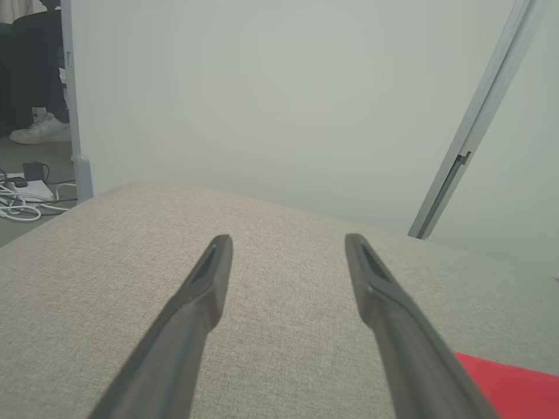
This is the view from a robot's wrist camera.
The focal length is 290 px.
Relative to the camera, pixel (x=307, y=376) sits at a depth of 21.1 cm.
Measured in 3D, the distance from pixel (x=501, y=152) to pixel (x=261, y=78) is 60.7 cm.
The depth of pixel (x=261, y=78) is 66.3 cm.
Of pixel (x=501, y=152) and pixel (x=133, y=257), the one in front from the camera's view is pixel (x=133, y=257).
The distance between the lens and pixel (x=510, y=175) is 68.4 cm.
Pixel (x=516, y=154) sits 66.4 cm from the camera.
